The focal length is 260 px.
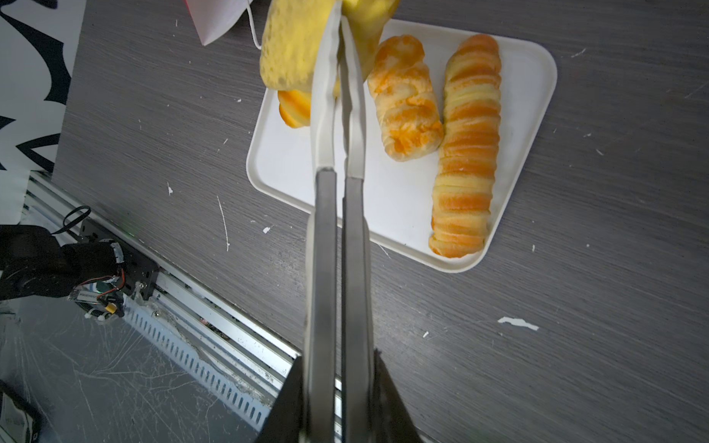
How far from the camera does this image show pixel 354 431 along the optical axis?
0.228ft

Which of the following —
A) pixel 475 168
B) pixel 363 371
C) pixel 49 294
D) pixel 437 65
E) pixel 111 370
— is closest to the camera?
pixel 363 371

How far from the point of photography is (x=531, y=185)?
264mm

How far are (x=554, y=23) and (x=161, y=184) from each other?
0.54m

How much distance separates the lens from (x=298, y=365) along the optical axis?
0.250ft

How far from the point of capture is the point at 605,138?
24.8 centimetres

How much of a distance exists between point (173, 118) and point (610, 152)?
1.788 ft

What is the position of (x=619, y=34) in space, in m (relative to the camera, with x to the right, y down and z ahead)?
(0.235, -0.156, 0.245)

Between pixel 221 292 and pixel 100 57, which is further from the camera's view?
pixel 100 57

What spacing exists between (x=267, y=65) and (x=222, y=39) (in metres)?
0.28

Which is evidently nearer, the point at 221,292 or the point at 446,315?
the point at 446,315

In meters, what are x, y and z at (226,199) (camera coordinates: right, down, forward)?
(-0.188, -0.030, 0.363)

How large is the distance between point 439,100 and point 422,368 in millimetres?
277

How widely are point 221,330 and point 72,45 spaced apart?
637 millimetres

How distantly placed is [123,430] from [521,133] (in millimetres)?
724

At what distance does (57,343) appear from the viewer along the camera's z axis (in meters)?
0.47

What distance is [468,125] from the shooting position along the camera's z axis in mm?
248

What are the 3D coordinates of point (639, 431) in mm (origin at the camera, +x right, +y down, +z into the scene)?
(251, 173, 243)

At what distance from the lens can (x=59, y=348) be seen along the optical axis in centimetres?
46.9

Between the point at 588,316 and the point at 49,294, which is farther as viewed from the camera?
the point at 49,294

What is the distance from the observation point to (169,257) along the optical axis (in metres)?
0.40

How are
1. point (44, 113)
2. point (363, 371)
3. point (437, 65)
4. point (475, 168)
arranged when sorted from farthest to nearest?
point (44, 113) > point (437, 65) > point (475, 168) > point (363, 371)

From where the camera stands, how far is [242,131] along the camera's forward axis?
35.5 cm
